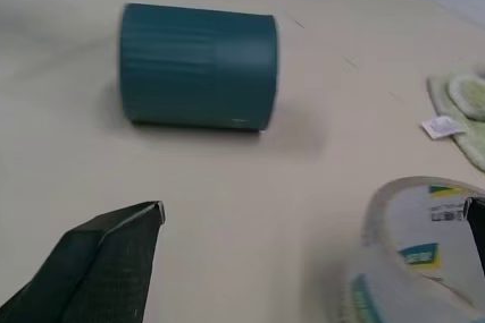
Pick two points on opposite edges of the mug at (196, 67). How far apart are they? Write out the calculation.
Actual span ≈ 9.3 cm
Edge pixels: (119, 63), (277, 73)
Span in pixels = √((277 - 119)² + (73 - 63)²) = 158 px
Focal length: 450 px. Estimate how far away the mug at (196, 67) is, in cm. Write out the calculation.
Depth = focal length · actual span / span in pixels = 450 · 9.3 / 158 = 26.5 cm
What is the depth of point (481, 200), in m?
0.099
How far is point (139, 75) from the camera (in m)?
0.262
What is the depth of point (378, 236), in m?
0.167
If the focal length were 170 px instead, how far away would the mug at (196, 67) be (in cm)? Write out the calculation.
Depth = focal length · actual span / span in pixels = 170 · 9.3 / 158 = 10.0 cm
